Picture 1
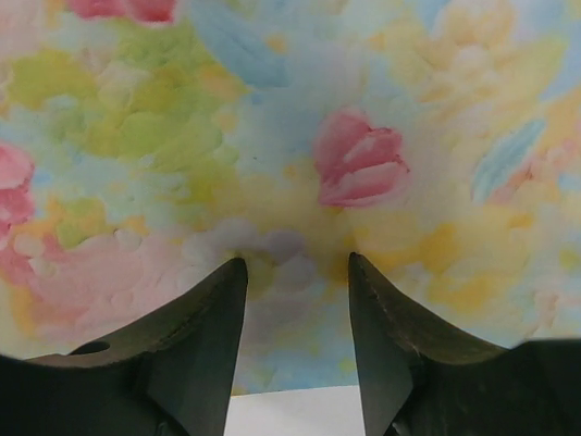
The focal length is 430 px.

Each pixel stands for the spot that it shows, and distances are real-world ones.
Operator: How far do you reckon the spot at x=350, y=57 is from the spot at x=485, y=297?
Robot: 98 mm
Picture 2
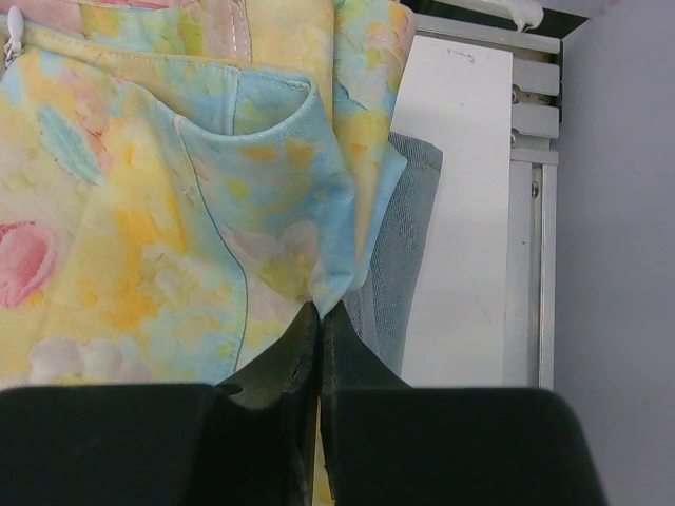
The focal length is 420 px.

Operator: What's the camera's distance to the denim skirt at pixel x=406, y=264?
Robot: 217 mm
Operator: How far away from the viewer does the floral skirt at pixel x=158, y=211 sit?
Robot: 144 mm
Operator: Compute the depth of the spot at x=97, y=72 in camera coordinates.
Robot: 141 mm
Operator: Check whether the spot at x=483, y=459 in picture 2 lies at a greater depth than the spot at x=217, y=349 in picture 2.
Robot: no
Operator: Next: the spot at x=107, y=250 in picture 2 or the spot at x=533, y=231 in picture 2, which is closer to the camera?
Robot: the spot at x=107, y=250 in picture 2
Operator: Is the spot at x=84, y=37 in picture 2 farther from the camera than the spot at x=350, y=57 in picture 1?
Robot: yes
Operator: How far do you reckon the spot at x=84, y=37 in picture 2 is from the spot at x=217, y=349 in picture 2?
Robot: 118 mm
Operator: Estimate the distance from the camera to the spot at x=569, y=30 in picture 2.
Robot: 280 mm
